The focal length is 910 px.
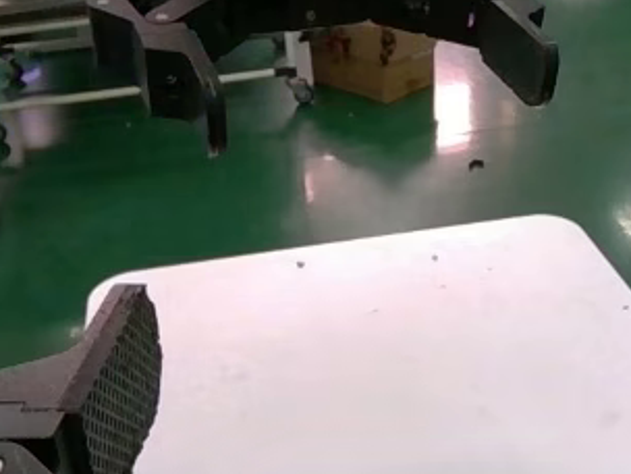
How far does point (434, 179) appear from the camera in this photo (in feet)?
8.36

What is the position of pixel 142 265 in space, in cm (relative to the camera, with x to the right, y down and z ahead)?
(-42.2, 7.1, 227.3)

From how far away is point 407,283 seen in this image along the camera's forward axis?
1.00 m

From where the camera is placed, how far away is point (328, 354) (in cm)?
90.2

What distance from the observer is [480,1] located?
0.31 meters

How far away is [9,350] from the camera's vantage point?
6.622ft

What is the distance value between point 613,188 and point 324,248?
1.60 metres

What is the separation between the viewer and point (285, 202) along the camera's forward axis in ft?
8.19

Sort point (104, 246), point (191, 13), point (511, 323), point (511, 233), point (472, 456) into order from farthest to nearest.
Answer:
point (104, 246) → point (511, 233) → point (511, 323) → point (472, 456) → point (191, 13)

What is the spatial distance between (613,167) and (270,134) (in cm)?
104.4

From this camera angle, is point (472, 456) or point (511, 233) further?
point (511, 233)

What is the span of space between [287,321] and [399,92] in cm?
218.6

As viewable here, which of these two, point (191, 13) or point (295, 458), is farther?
point (295, 458)

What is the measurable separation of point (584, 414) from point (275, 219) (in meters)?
1.68

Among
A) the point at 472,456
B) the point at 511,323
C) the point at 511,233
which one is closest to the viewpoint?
the point at 472,456

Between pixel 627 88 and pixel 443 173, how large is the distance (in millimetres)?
874

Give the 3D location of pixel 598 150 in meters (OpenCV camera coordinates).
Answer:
(0.841, -0.255, 2.632)

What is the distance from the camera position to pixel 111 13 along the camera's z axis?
299 millimetres

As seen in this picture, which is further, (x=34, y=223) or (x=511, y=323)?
(x=34, y=223)

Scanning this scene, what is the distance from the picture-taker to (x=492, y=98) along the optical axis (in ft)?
9.77

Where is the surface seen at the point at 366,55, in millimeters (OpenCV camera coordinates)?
(174, -599, 3007)

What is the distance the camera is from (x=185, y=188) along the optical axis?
259.3 centimetres

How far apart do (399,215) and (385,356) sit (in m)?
1.52
